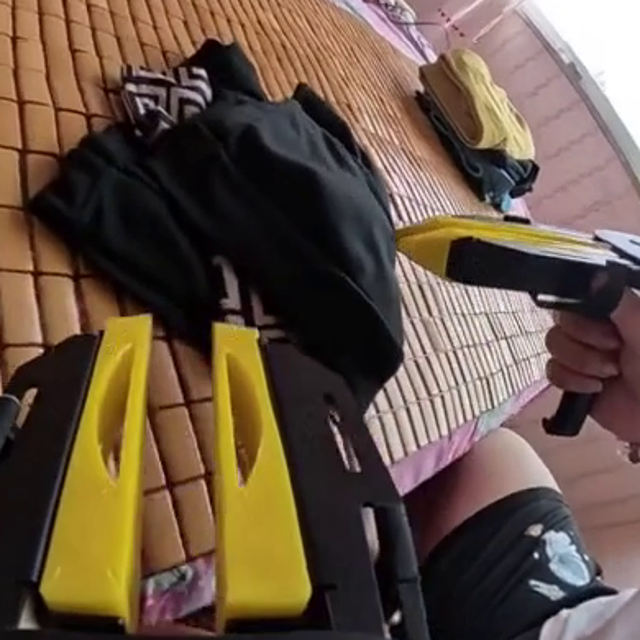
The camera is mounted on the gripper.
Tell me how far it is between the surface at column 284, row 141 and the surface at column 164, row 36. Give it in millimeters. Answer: 199 mm.
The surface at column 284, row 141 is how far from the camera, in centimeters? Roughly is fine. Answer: 28 cm.
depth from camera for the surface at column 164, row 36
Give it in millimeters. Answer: 354 mm.
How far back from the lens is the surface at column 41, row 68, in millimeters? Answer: 234 mm.
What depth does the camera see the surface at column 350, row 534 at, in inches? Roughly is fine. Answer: 3 in.
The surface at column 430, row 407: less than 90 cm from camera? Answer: Yes.
